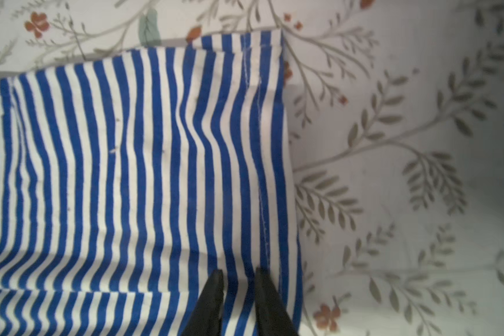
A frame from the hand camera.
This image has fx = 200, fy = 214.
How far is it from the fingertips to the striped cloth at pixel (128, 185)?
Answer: It's 7.1 cm.
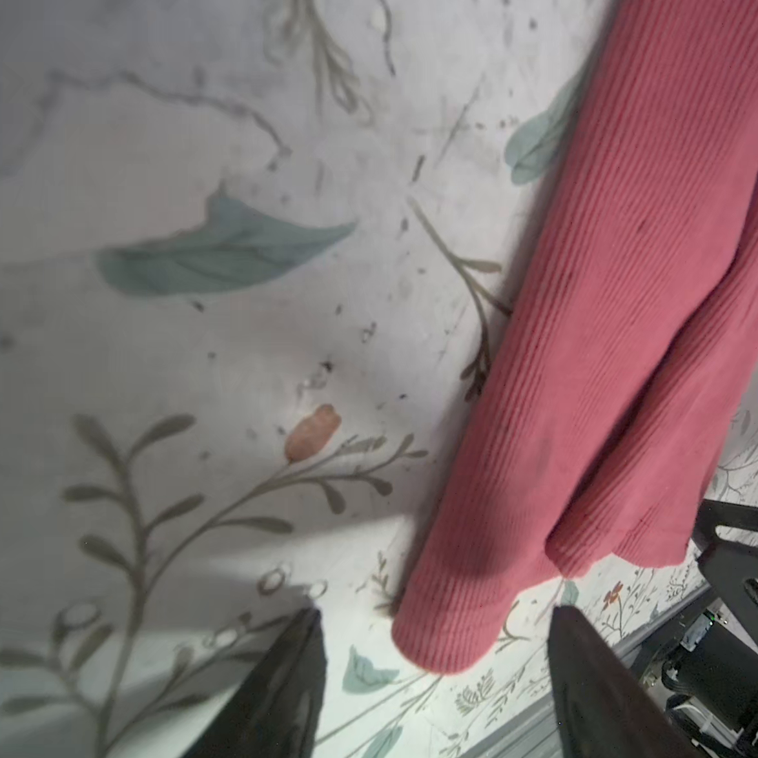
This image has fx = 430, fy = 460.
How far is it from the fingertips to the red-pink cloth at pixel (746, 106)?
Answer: It's 12.3 cm.
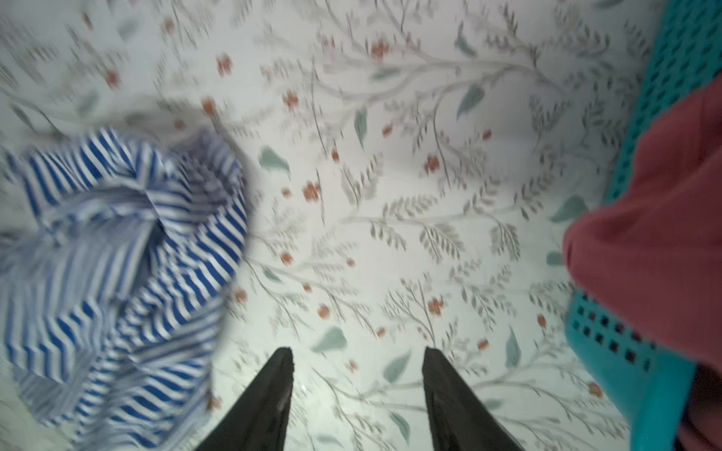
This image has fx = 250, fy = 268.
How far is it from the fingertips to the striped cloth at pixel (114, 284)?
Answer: It's 22.3 cm.
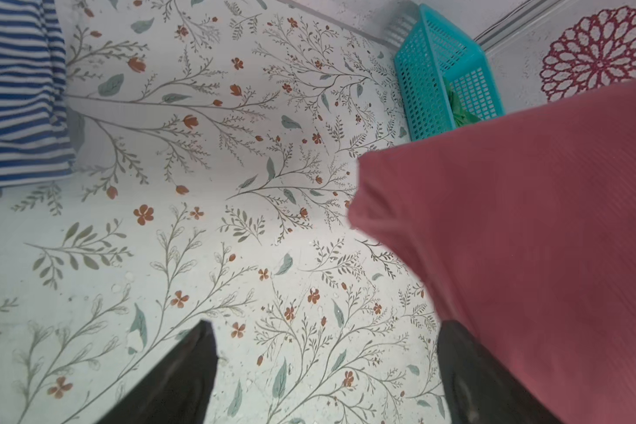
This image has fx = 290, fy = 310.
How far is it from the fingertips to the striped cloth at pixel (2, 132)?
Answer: It's 28.2 cm.
